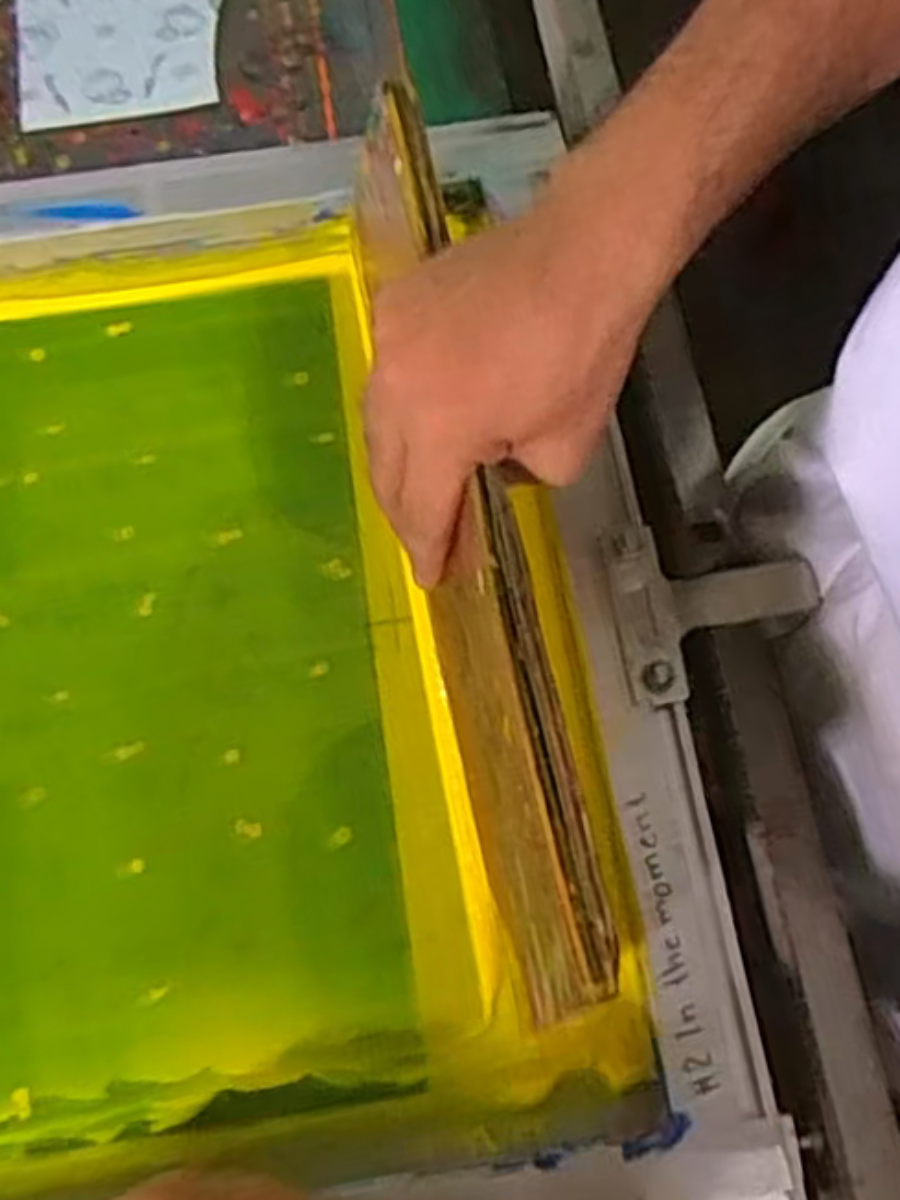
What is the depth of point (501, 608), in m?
0.44
